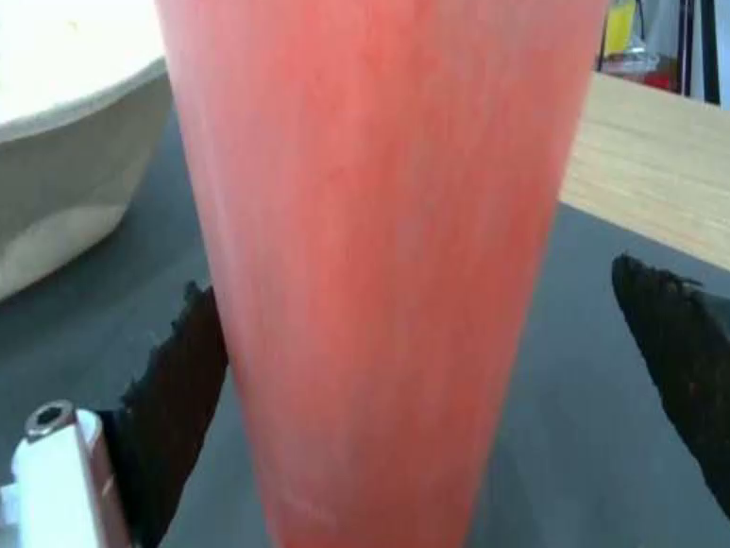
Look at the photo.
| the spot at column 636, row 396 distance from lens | 15.1 cm. |
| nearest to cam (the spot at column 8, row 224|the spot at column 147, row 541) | The spot at column 147, row 541. |
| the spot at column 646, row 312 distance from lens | 10.7 cm. |
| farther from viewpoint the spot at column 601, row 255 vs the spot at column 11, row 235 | The spot at column 601, row 255. |
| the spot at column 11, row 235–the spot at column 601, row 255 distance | 23.1 cm. |
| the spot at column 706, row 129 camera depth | 31.8 cm. |
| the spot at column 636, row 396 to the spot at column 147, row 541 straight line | 14.8 cm. |
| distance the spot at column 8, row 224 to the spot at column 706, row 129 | 40.6 cm. |
